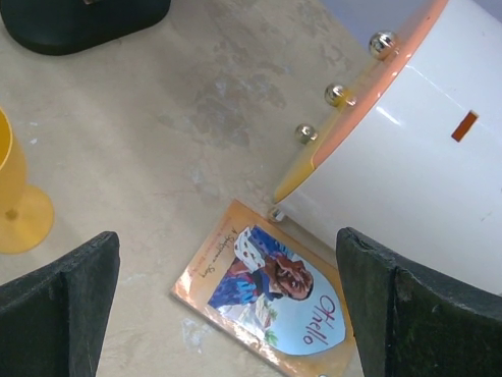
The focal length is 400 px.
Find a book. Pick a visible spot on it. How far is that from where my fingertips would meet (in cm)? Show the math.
Where the fingertips would meet: at (223, 235), depth ≈ 15.0 cm
Book: at (253, 279), depth ≈ 43.2 cm
Ahead = object depth - fingertip depth = 43.2 - 15.0 = 28.2 cm
Right of the fingertips ≈ 2.9 cm
Down from the fingertips ≈ 7.8 cm
Distance = √(ahead² + right² + down²) = √(28.2² + 2.9² + 7.8²) = 29.4 cm
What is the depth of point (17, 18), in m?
0.468
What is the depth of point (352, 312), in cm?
12.9
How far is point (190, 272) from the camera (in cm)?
41.8
